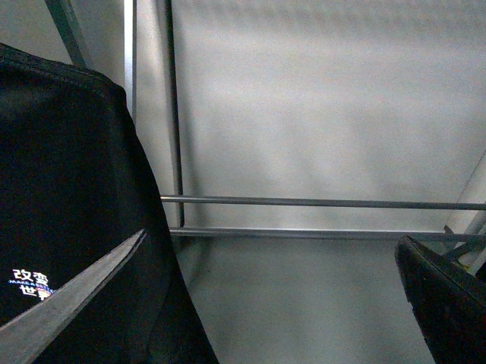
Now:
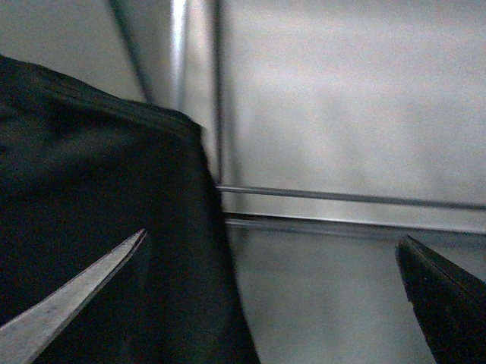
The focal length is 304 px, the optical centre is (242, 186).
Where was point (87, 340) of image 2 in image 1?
on the gripper
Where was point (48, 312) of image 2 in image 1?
on the gripper
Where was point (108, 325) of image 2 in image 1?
on the gripper
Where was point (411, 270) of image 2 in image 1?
on the gripper
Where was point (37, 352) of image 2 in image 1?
on the gripper
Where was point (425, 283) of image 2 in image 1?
on the gripper
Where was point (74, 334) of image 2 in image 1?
on the gripper
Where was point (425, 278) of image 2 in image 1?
on the gripper
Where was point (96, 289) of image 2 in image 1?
on the gripper
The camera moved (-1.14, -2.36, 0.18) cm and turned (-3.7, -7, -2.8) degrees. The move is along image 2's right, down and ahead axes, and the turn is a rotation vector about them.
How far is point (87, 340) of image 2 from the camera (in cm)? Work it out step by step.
Match in image 1: it moves with the camera, so can't triangulate
Depth by eye ≈ 6.6 cm
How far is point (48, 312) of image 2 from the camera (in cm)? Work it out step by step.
Match in image 1: it moves with the camera, so can't triangulate
Depth by eye ≈ 6.2 cm
